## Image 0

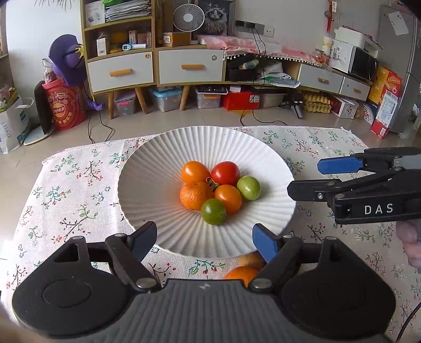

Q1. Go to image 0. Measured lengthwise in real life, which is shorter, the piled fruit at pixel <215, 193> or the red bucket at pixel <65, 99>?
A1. the piled fruit

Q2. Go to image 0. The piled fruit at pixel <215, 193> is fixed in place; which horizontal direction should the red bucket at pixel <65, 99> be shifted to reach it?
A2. right

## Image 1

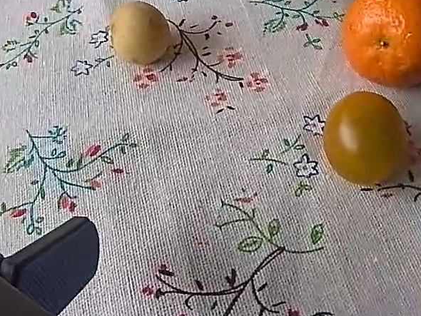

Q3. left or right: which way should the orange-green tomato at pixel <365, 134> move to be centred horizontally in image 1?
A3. left

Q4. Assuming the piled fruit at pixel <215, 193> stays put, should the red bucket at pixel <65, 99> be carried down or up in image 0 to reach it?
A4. down

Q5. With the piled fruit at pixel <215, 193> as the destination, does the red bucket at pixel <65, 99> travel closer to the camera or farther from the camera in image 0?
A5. closer

